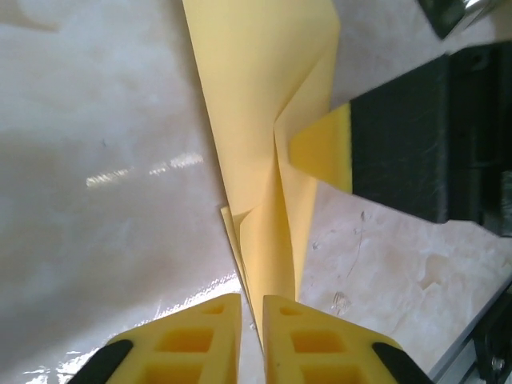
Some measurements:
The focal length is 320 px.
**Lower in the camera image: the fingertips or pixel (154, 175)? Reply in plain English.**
The fingertips are lower in the camera image.

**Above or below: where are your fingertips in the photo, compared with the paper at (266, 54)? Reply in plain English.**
In the photo, the fingertips are below the paper at (266, 54).

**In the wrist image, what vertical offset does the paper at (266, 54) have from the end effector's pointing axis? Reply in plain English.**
6.6 centimetres up.

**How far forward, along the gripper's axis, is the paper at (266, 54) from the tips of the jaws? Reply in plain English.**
10.4 centimetres in the pointing direction.

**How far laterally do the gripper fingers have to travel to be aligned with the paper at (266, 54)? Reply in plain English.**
Around 0.6 centimetres right.

